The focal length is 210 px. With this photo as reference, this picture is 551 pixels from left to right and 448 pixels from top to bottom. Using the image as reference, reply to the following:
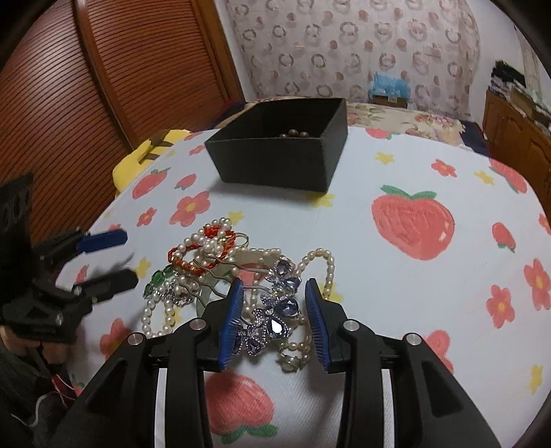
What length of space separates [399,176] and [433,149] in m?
0.097

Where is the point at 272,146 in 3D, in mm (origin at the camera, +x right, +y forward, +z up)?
(-2, 176, 75)

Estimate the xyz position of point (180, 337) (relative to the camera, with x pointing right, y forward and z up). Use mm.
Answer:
(-36, 68, -40)

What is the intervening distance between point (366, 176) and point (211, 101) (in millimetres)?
1226

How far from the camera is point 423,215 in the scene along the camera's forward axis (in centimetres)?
15.1

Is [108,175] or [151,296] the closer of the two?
[151,296]

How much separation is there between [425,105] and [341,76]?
0.823m

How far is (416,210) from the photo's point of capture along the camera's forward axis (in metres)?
0.155

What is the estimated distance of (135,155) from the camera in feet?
1.874

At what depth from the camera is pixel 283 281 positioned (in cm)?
12.6

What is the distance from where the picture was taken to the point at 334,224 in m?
0.168

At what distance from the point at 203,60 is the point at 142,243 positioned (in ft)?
4.108

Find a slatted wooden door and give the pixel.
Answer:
(103, 103)

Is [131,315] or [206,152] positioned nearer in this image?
[131,315]

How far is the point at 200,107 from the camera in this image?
100.3 centimetres

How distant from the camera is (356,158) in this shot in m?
0.221

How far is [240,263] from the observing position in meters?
0.153

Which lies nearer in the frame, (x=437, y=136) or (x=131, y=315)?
(x=131, y=315)
